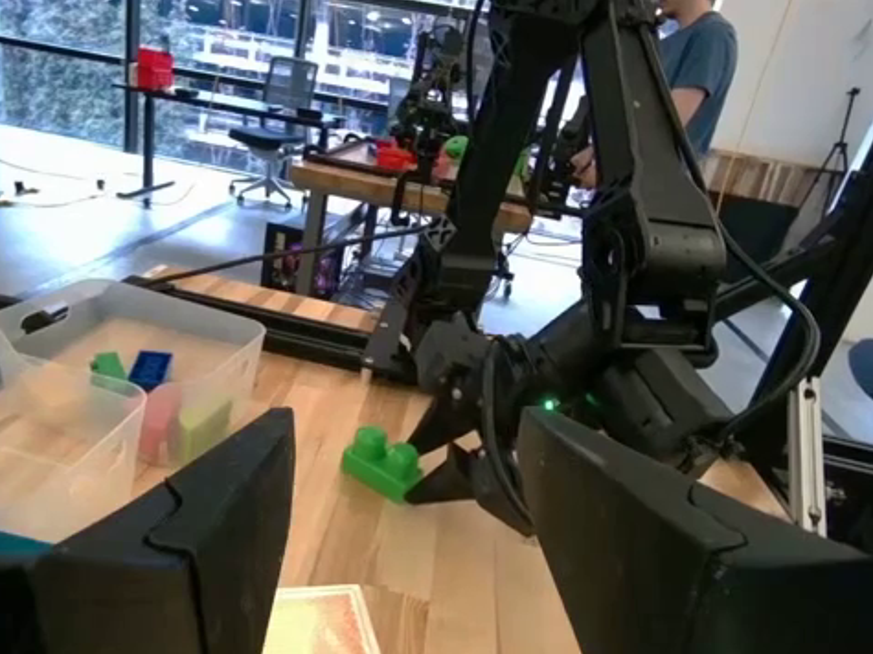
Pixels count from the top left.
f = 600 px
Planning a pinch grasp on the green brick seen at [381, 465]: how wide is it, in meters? I'd put it at 0.038 m.
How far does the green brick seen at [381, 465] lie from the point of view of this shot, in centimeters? Its depth is about 47.9 cm.
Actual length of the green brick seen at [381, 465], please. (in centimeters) Probably 6.1 cm.
